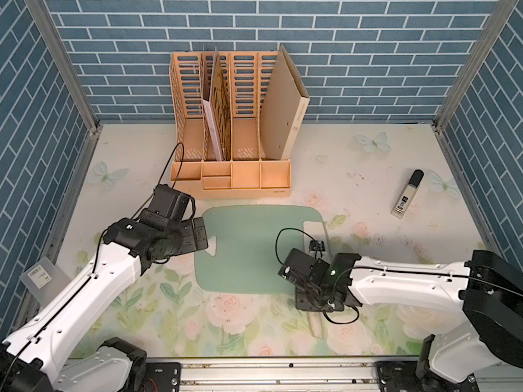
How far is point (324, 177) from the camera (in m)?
1.103
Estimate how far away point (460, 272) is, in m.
0.486
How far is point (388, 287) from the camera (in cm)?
54.6
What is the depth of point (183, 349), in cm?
79.6
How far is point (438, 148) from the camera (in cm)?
118.0
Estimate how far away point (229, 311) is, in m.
0.849
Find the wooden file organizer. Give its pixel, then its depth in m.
(218, 127), 0.952 m
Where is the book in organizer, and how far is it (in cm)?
(216, 110), 91.1 cm
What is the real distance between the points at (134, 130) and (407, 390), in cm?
102.6
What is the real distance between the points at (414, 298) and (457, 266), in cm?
7.7
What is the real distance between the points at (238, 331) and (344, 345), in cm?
23.4
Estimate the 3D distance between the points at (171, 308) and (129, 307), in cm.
9.9
